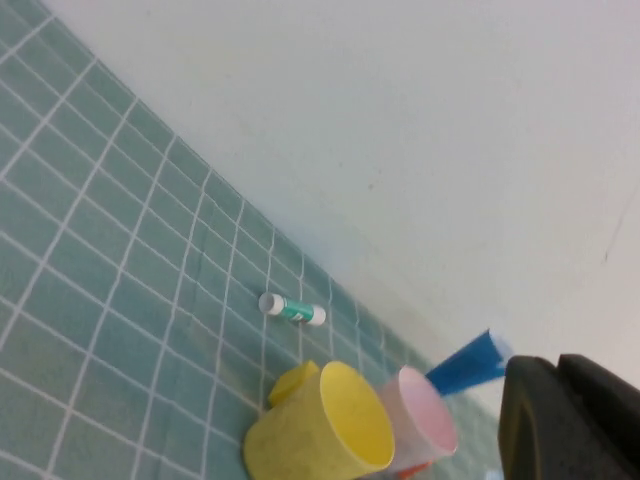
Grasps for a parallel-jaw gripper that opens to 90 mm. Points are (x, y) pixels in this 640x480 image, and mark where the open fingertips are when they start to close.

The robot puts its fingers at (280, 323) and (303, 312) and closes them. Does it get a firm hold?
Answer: No

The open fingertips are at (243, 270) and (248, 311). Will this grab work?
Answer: No

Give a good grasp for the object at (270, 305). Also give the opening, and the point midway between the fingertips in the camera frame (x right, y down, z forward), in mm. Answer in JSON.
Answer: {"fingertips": [[289, 296], [296, 339]], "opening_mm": 50, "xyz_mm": [-28, 66, 573]}

